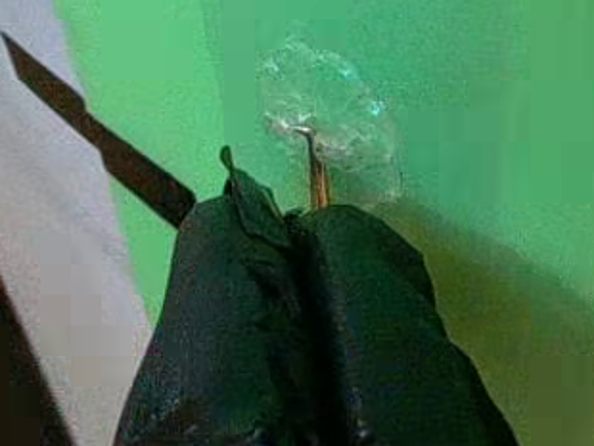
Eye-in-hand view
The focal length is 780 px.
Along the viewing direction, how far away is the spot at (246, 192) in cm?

9.1

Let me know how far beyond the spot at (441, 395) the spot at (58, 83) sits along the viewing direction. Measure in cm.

15.3

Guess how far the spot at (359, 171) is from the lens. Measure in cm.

11.0

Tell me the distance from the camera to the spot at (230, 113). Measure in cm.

13.0

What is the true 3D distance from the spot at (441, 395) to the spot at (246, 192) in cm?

3.4

